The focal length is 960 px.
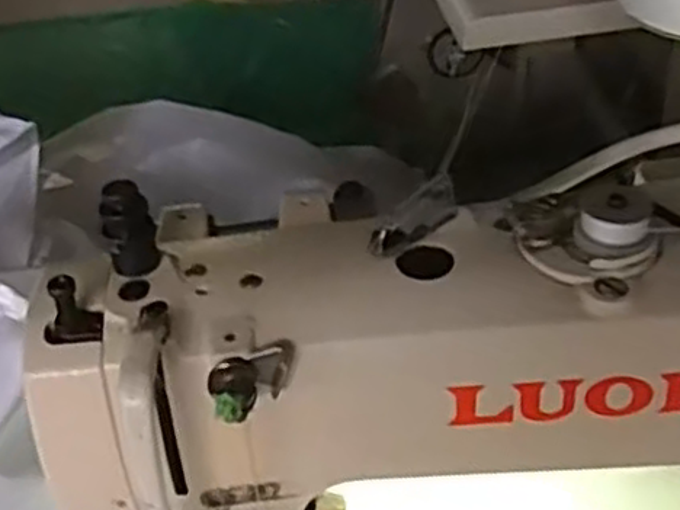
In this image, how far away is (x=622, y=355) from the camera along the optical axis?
1.102ft

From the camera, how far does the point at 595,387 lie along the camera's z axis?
0.34 meters

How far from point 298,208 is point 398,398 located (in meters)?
0.10

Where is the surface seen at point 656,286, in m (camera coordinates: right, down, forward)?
(0.111, 0.011, 0.339)

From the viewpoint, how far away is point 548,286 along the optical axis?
0.34 m

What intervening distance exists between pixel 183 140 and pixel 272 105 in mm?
1092

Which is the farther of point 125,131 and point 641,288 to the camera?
point 125,131

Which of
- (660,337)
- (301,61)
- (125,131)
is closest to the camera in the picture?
(660,337)

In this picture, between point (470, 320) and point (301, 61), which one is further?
point (301, 61)

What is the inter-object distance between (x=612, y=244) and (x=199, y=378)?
0.503ft

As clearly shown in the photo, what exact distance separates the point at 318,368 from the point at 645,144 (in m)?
0.21

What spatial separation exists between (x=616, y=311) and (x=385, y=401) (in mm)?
87

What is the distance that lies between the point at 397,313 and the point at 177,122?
1.49 metres

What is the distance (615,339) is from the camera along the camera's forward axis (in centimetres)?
33.4

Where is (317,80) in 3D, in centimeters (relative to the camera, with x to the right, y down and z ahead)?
(-6.6, -50.4, 275.8)

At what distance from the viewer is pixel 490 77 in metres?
2.33

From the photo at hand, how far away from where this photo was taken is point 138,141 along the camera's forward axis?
179.8cm

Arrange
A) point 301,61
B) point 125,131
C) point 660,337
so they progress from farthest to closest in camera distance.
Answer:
point 301,61 > point 125,131 > point 660,337

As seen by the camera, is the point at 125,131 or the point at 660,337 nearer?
the point at 660,337

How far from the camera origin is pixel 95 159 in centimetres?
182.6

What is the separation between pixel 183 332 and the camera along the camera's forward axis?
0.34 metres

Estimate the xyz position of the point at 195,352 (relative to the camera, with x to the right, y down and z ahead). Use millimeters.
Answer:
(-50, 34, 330)

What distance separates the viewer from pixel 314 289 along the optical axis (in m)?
0.35
